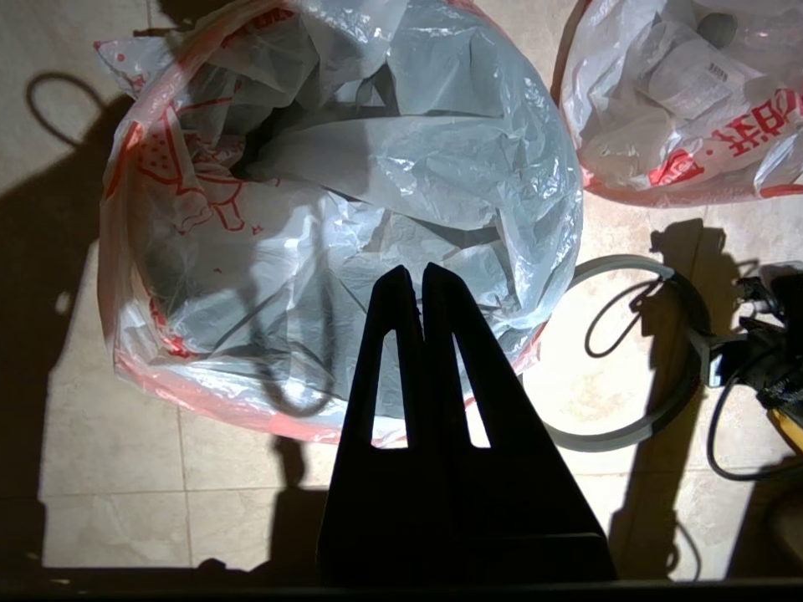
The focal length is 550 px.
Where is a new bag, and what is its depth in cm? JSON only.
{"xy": [370, 218], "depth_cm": 36.3}
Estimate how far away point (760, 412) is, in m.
0.720
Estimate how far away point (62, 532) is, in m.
0.670
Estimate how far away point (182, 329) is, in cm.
32.1
